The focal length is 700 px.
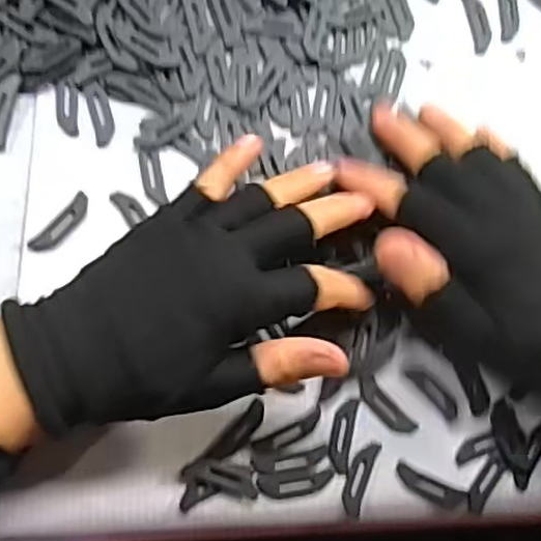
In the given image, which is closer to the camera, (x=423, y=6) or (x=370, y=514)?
(x=370, y=514)

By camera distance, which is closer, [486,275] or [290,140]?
[486,275]

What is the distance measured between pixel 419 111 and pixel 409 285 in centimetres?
10.4

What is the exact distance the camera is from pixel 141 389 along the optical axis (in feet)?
0.856

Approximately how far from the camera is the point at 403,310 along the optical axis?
33.7 centimetres

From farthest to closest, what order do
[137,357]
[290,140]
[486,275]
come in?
1. [290,140]
2. [486,275]
3. [137,357]

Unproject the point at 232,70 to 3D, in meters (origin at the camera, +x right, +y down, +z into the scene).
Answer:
(-0.018, -0.098, 0.356)

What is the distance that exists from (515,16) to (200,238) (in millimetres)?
224

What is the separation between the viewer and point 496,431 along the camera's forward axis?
1.064ft

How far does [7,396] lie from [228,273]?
0.093m

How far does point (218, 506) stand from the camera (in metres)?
0.308

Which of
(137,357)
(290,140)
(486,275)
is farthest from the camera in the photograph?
(290,140)

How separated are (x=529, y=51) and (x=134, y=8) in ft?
0.677

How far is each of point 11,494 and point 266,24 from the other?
255 mm

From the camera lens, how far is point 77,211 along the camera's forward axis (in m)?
0.333

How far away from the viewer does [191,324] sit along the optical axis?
10.38 inches

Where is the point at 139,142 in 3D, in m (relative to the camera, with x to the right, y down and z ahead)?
(-0.063, -0.061, 0.345)

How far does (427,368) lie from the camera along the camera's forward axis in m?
0.330

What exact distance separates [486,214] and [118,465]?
198mm

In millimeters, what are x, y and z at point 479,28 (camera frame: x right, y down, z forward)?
(112, -128, 380)

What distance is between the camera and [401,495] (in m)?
0.315

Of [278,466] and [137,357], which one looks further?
[278,466]

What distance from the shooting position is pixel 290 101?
0.357m
